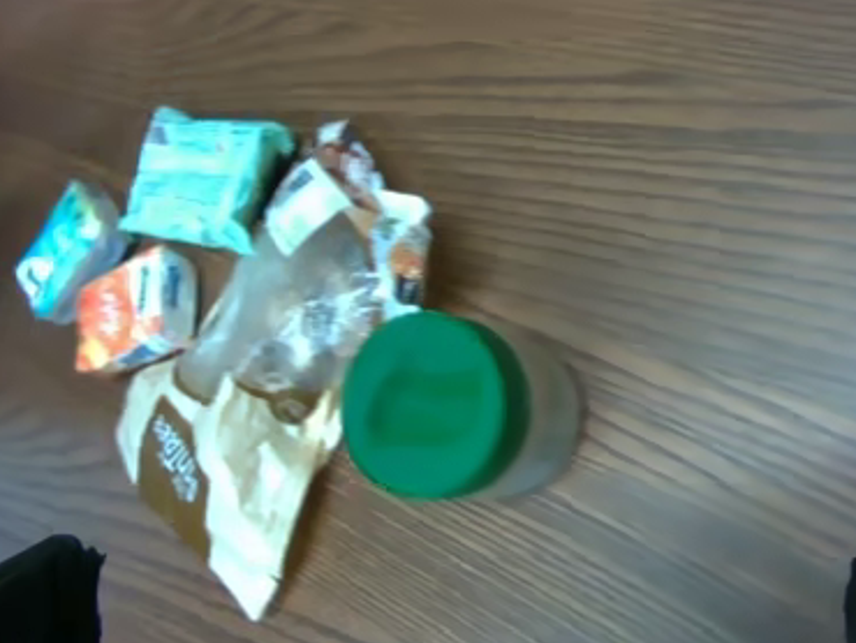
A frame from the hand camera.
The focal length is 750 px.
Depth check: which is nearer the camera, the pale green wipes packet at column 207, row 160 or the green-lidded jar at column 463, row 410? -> the green-lidded jar
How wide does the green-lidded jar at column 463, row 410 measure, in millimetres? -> 59 mm
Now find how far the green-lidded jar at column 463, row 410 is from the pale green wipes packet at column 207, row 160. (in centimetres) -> 24.1 cm
